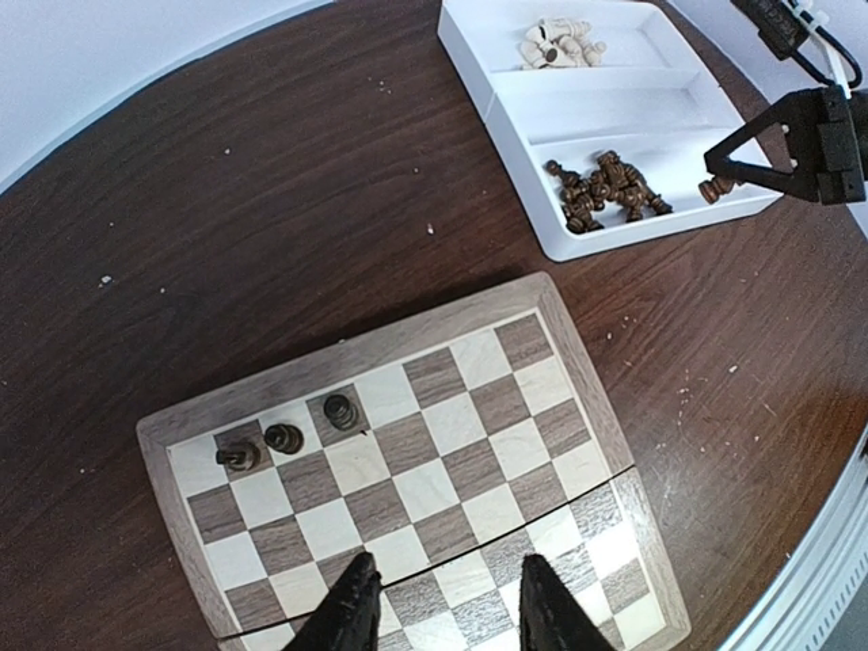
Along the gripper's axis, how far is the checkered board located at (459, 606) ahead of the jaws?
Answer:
about 8.9 cm
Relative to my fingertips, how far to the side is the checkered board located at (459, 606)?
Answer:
0.5 cm to the right
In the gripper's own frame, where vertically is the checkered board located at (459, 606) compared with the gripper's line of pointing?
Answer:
15.6 cm down
